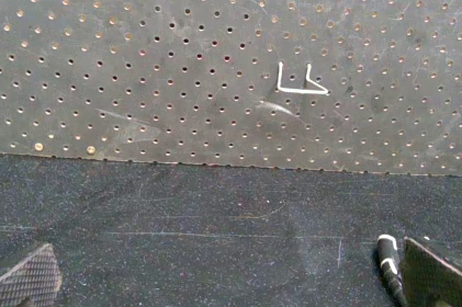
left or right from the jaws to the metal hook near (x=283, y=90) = right
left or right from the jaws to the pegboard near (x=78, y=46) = left
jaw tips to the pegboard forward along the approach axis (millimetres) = 238
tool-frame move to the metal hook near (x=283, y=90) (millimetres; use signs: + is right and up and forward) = (42, -38, 241)
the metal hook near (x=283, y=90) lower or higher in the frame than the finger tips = higher
